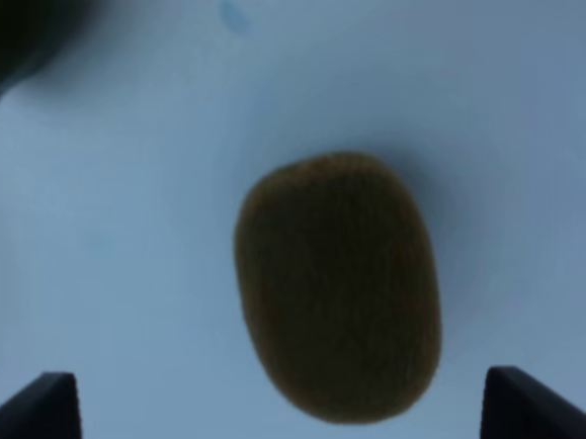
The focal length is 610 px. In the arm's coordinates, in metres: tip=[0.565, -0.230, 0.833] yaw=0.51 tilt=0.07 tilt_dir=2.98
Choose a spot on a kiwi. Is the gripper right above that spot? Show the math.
Kiwi: pixel (339, 287)
Spot straight below the gripper: (278, 287)
Error right in the picture ≈ 0.017 m
Error up in the picture ≈ 0.001 m
Picture right, in the arm's axes = (cos(yaw), sin(yaw)) = (cos(0.51), sin(0.51)) = (0.873, 0.488)
Picture up, in the arm's axes = (-sin(yaw), cos(yaw)) = (-0.488, 0.873)
Move = error right · picture right + error up · picture up = 0.017 · (0.873, 0.488) + 0.001 · (-0.488, 0.873) = (0.014, 0.009) m
Target = tip + move = (0.565, -0.230) + (0.014, 0.009) = (0.579, -0.221) m
Length of the move = √(0.014² + 0.009²) = 0.017 m
Lined up (within 0.02 m)? 0.017 < 0.02, so yes
